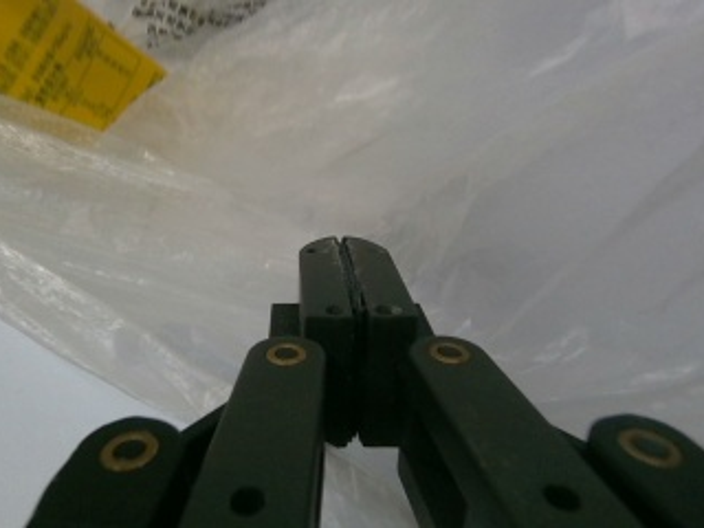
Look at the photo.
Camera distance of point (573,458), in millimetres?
Around 55 millimetres.
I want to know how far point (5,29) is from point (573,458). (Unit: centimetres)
Around 13.1 centimetres.
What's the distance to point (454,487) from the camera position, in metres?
Around 0.065 metres.
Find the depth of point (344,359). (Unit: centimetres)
Around 8.1 centimetres.
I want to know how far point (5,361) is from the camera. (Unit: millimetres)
Around 182 millimetres.
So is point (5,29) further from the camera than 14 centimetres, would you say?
No.
